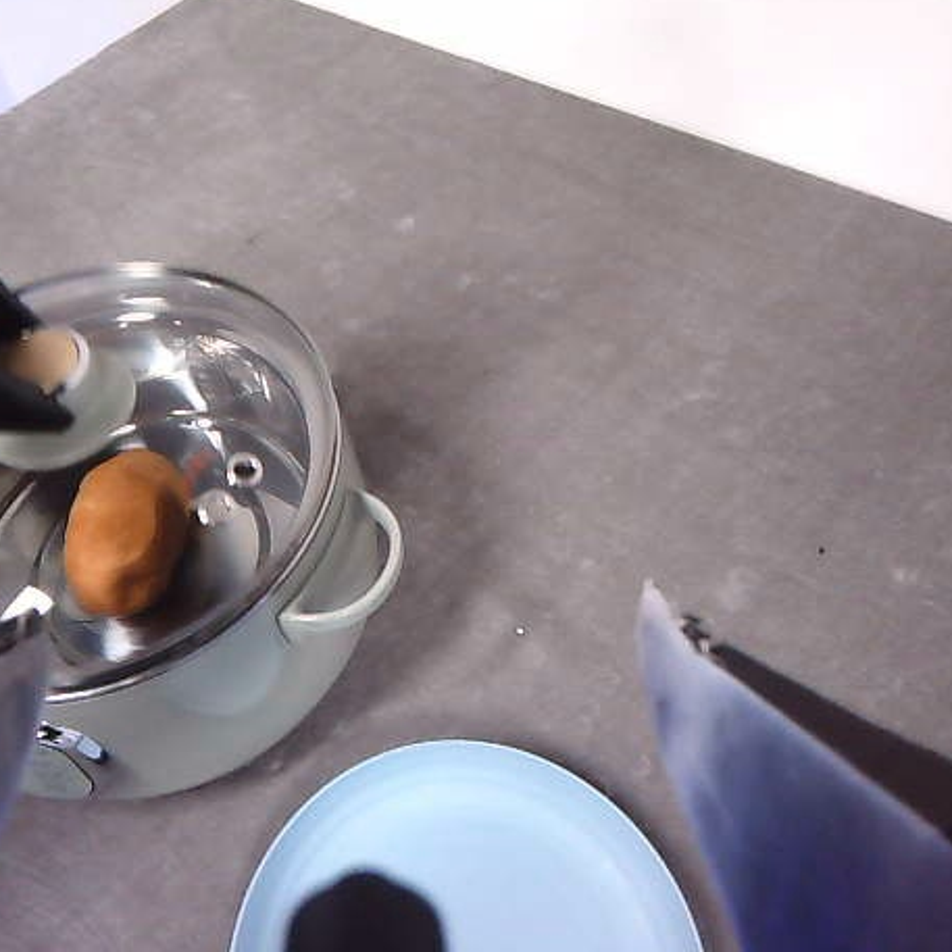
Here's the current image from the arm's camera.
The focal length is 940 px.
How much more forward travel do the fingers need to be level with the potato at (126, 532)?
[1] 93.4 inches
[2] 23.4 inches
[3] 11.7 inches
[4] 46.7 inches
[3] 11.7 inches
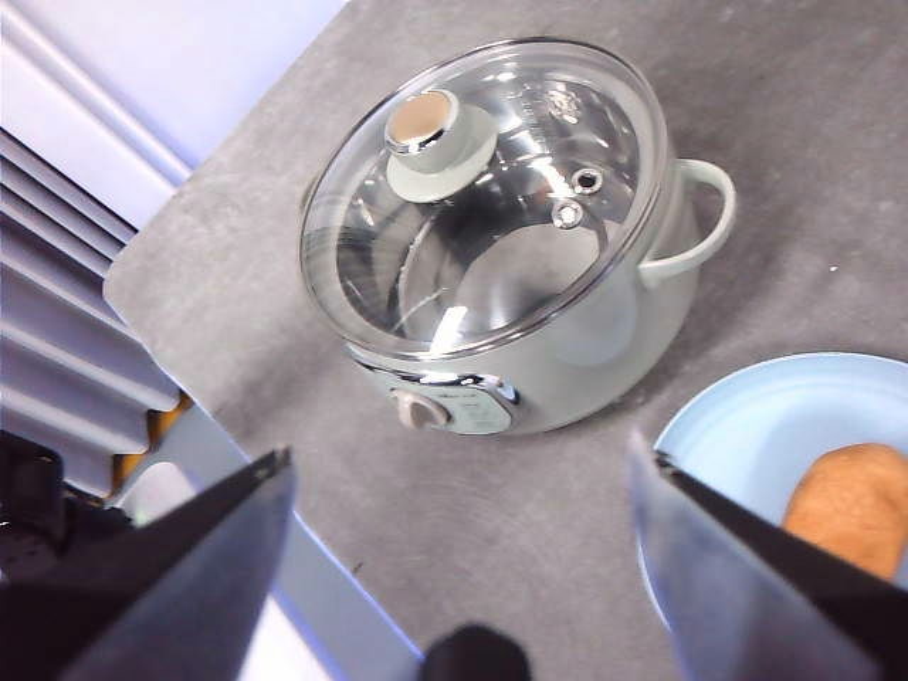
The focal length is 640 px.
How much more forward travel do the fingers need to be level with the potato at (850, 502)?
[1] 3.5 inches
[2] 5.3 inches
[2] 5.3 inches
